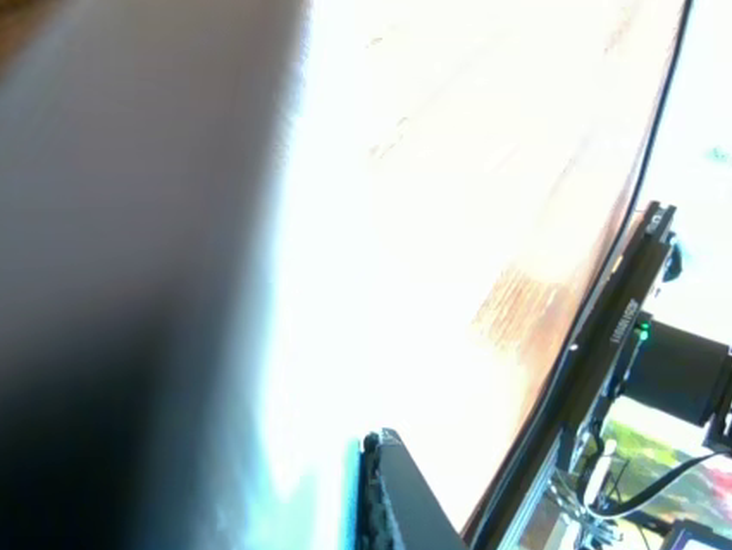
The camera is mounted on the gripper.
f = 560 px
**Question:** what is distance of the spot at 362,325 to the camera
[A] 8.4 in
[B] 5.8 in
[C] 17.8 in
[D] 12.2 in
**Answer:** [B]

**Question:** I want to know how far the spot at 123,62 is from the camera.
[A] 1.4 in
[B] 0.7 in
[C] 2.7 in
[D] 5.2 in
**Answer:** [C]

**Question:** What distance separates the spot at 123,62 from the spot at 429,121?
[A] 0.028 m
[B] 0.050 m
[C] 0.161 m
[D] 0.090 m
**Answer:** [D]

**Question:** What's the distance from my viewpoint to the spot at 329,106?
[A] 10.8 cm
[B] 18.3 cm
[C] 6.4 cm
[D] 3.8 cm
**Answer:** [A]

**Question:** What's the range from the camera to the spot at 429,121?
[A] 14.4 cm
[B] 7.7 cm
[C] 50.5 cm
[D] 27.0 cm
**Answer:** [A]

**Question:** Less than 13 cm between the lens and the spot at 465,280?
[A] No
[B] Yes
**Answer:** [A]

